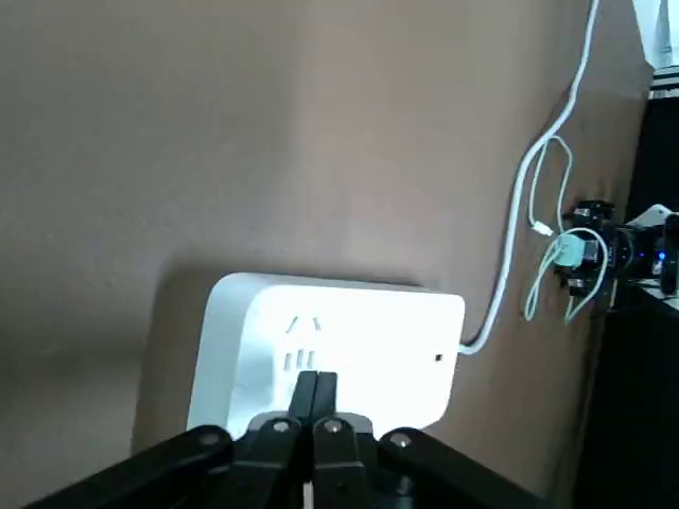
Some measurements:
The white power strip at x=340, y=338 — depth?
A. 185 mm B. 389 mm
A. 185 mm
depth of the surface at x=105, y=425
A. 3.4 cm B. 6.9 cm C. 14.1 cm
C. 14.1 cm
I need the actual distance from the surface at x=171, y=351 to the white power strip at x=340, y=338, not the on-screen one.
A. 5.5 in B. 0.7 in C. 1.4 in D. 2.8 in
D. 2.8 in
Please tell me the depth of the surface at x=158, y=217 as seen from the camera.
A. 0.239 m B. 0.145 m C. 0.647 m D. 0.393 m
B. 0.145 m
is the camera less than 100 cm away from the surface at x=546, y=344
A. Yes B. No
A. Yes
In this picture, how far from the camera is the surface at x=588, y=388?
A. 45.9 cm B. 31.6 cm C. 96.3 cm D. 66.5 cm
C. 96.3 cm
